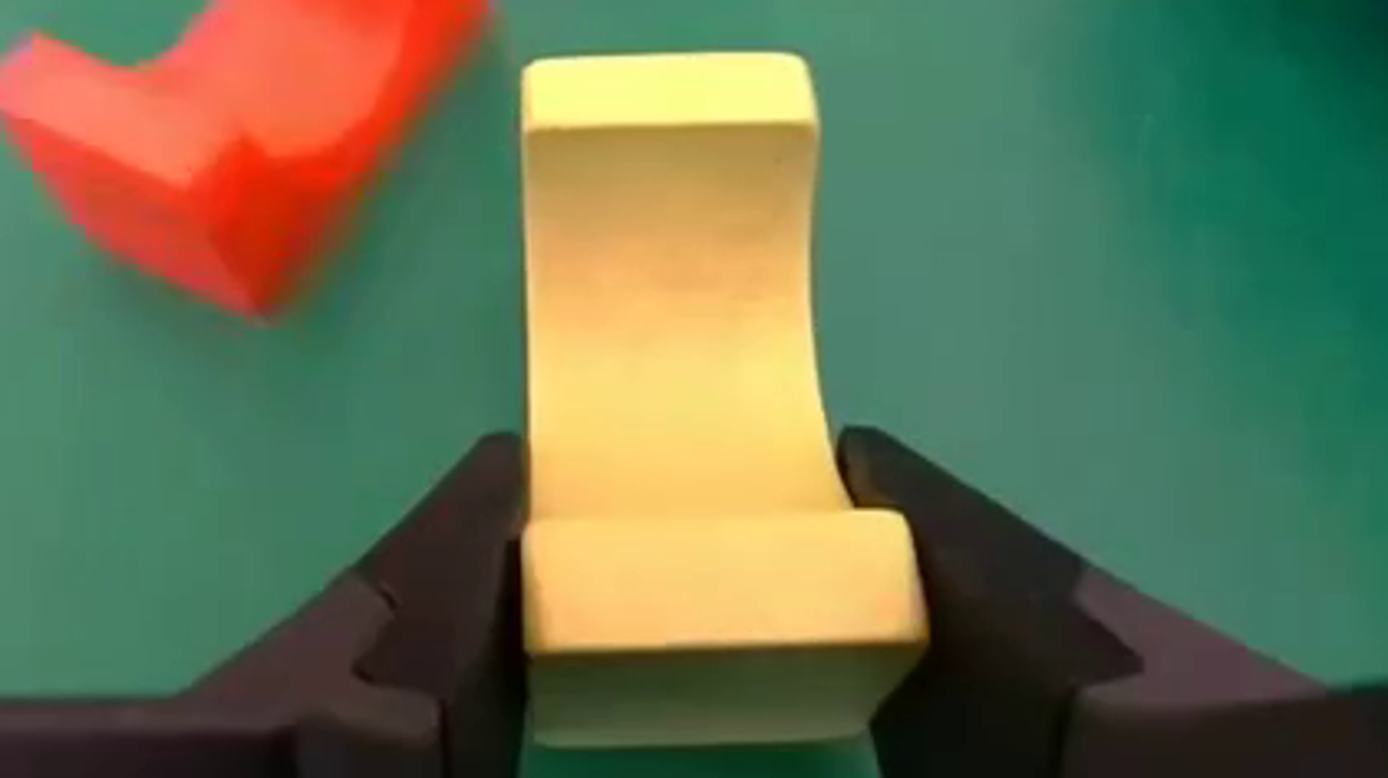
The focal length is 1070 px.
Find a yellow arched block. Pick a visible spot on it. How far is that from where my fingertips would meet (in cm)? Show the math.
Where the fingertips would meet: pixel (669, 475), depth: about 10.9 cm
Yellow arched block: pixel (677, 354), depth: about 10.3 cm
Ahead = object depth - fingertip depth = 10.3 - 10.9 = -0.6 cm
Right of the fingertips: about 0.0 cm
Down from the fingertips: about -1.3 cm
Total distance = sqrt(ahead^2 + right^2 + down^2) = sqrt((-0.6)^2 + 0.0^2 + (-1.3)^2) = 1.4 cm
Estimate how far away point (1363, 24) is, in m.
0.155
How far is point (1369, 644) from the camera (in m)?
0.115
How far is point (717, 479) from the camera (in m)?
0.096
